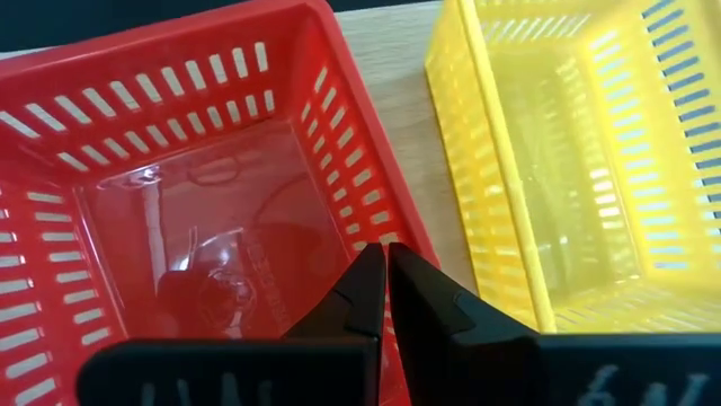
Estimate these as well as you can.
Of the yellow basket at <563, 147> and point <286, 305>, the lower depth value goes to point <286, 305>.
The nearer to the camera, of point <555, 370> and point <219, 319>, is point <555, 370>.
The estimated distance from point <219, 319> to the yellow basket at <563, 147> is 9.1 inches.
